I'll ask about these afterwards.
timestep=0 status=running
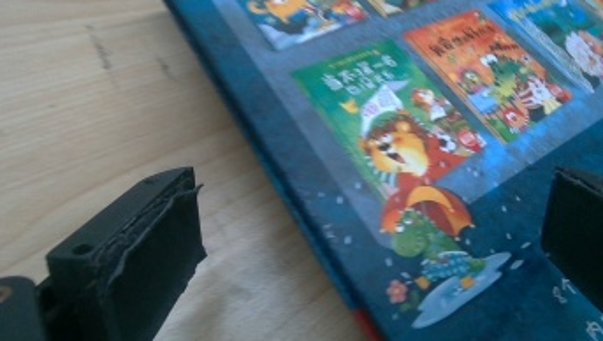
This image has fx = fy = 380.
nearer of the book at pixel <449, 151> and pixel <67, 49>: the book at pixel <449, 151>
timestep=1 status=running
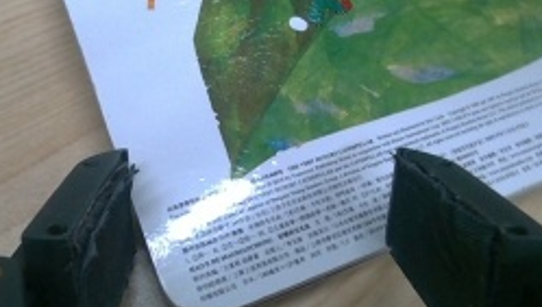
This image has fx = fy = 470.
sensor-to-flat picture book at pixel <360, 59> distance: 123 mm
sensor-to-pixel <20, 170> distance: 111 mm
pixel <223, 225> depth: 94 mm
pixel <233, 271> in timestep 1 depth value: 92 mm
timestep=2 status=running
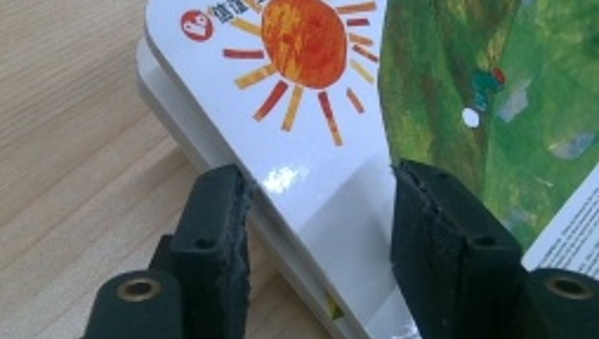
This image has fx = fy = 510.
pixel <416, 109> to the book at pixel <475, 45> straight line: 32 mm
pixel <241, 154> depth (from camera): 93 mm
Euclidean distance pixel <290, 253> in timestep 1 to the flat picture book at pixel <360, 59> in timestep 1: 55 mm
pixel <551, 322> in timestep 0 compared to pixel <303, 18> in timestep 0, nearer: pixel <551, 322> in timestep 0
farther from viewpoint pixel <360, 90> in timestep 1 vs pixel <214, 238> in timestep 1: pixel <360, 90> in timestep 1
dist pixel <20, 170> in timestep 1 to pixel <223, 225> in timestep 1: 56 mm
